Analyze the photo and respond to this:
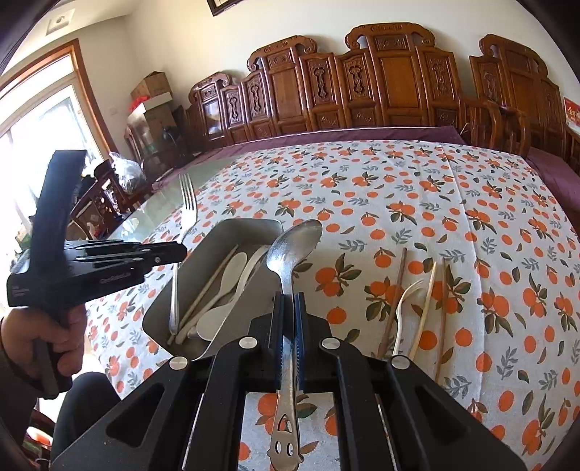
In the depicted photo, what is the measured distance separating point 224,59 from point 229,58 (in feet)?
0.163

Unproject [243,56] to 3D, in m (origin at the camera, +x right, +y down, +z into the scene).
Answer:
(-0.323, -1.351, 1.154)

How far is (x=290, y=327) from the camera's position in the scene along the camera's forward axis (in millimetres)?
108

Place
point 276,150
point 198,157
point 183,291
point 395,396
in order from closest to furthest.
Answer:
point 395,396
point 183,291
point 276,150
point 198,157

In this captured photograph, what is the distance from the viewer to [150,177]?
4.973ft

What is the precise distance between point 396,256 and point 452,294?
89 mm

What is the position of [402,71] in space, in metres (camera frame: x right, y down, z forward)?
(0.603, -0.921, 0.803)

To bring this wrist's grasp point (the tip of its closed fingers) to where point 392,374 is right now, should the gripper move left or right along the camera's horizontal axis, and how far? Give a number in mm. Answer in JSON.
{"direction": "right", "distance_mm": 33}

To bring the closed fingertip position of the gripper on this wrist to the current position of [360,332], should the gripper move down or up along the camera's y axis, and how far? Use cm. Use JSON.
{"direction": "down", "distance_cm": 5.2}

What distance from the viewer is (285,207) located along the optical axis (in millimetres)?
418

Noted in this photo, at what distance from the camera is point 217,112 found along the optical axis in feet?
4.948

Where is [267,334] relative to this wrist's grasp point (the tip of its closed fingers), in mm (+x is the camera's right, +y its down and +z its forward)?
(-10, 1, -41)

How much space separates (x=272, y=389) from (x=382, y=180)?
421mm

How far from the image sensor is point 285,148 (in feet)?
2.364

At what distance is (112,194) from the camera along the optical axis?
4.031ft

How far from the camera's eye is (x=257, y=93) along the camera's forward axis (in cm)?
128.0

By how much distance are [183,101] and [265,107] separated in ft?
3.235

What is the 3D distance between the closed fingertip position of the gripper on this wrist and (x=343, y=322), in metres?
0.114

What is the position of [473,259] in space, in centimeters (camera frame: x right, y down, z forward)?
(23.5, 2.0, 21.2)

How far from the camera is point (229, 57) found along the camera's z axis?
1.191 m

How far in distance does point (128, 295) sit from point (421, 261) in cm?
50.4

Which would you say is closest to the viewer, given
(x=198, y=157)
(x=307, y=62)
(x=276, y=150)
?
(x=276, y=150)

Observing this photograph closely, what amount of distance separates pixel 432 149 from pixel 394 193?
10.40 inches

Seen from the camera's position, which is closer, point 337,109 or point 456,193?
point 456,193

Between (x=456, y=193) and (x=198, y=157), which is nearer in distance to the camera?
(x=456, y=193)

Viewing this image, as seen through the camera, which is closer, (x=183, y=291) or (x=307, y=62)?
(x=183, y=291)

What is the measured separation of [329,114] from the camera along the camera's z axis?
45.14 inches
